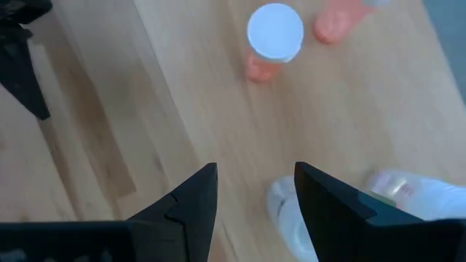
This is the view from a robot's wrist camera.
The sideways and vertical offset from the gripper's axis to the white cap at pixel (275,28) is 0.7 centimeters right and 6.2 centimeters up.
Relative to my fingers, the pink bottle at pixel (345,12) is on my right.
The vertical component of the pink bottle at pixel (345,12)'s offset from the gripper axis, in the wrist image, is 7.2 centimeters up.
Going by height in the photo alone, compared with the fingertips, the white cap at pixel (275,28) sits higher.
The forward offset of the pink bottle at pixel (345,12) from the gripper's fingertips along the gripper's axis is 4.9 centimeters.
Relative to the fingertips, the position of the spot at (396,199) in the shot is lower.
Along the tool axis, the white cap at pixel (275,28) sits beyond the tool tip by 2.2 centimeters.
